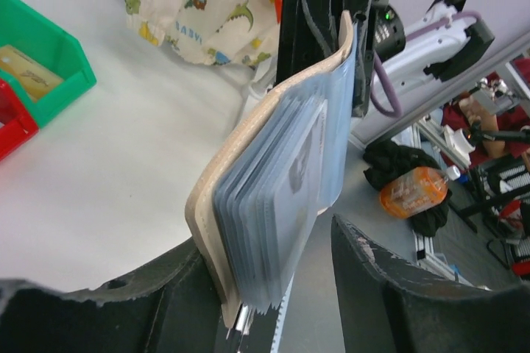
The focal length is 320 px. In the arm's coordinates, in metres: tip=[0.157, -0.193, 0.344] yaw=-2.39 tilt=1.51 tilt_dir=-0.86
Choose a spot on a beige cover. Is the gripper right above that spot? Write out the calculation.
Beige cover: at (199, 206)
Spot straight below the gripper: (118, 327)
Offset right in the image ≈ -0.051 m (measured parallel to the ground, though from here the point appears right of the landing spot)
Offset up in the image ≈ -0.029 m (measured parallel to the ground, though from here the point appears above the landing spot)
Image right, in the arm's axes = (cos(yaw), sin(yaw)) = (cos(-2.39), sin(-2.39)) = (-0.731, -0.683)
Image up, in the arm's axes = (-sin(yaw), cos(yaw)) = (0.683, -0.731)
Move = offset right × image right + offset up × image up = -0.051 × (-0.731, -0.683) + (-0.029) × (0.683, -0.731) = (0.017, 0.056) m
New position = tip + move = (0.157, -0.193) + (0.017, 0.056) = (0.174, -0.137) m
Length of the move = √(0.017² + 0.056²) = 0.059 m
Lined up (within 0.02 m)? 0.059 ≥ 0.02, so no
